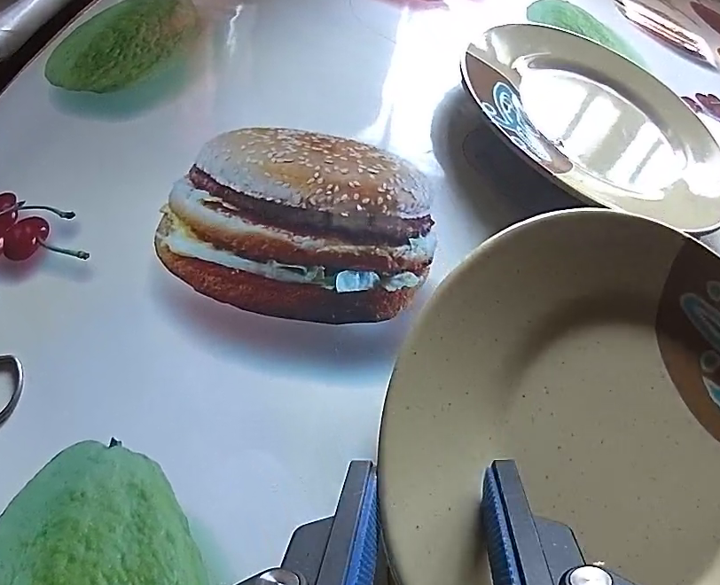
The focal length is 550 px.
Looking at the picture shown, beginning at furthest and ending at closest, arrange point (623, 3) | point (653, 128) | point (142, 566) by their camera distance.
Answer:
point (623, 3) > point (653, 128) > point (142, 566)

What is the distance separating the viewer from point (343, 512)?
9.8cm

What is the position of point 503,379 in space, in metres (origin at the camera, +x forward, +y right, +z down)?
(0.132, 0.036, 0.022)

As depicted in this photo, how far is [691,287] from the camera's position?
14.8cm

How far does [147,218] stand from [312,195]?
0.058 m

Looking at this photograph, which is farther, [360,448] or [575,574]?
[360,448]

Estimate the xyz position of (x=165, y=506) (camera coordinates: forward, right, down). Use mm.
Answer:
(129, -52, 54)

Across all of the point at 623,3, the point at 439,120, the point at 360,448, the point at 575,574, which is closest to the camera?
the point at 575,574

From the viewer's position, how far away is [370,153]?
0.674 feet

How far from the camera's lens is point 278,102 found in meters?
0.215

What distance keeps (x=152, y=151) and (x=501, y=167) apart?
138mm

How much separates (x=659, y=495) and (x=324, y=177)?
15.3 cm

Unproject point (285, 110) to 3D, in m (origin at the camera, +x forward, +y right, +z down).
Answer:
(0.213, -0.031, -0.074)

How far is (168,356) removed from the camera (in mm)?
151

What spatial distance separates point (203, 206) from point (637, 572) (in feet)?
0.578

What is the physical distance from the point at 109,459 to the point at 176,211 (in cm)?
8.6

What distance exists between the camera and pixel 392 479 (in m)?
0.111

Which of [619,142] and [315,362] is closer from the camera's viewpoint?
[315,362]

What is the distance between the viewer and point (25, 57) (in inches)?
10.35

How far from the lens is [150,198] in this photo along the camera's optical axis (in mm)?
180

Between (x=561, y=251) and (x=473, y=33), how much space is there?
7.42 inches

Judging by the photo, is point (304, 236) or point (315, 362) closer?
point (315, 362)

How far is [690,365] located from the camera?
145mm
